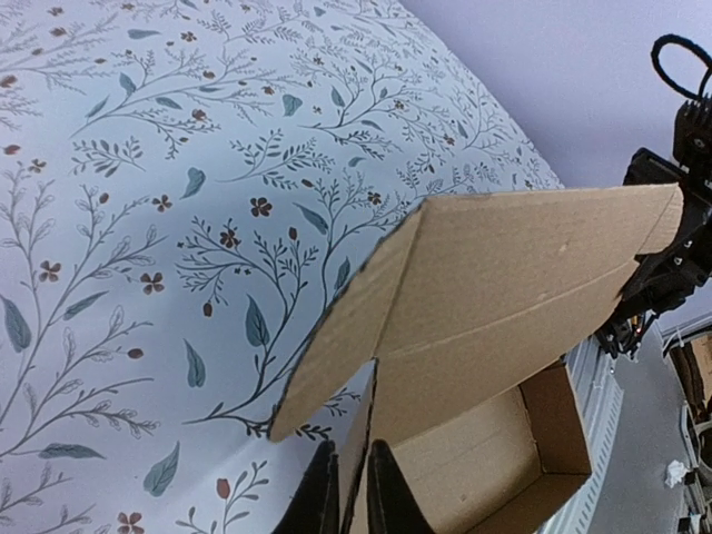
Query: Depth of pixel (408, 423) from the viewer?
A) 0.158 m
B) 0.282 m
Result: A
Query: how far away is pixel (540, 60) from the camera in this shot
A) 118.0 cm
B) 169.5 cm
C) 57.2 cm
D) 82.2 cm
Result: C
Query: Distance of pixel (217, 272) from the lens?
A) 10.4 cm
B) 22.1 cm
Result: B
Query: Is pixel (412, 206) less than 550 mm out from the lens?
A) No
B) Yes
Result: B
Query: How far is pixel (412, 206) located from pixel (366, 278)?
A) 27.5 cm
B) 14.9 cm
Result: A
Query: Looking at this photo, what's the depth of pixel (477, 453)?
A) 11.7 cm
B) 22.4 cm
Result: B
